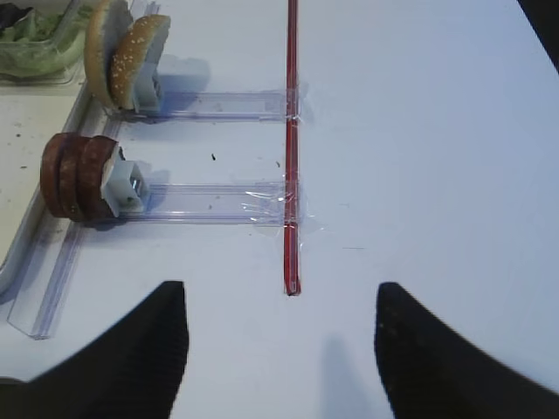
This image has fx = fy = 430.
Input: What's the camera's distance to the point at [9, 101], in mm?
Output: 417 millimetres
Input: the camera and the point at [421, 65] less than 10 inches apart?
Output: no
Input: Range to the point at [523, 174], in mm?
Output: 361 millimetres
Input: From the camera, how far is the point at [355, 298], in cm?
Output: 29.8 centimetres
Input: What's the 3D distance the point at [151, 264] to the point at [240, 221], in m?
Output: 0.074 metres
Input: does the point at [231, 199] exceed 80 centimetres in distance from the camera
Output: no
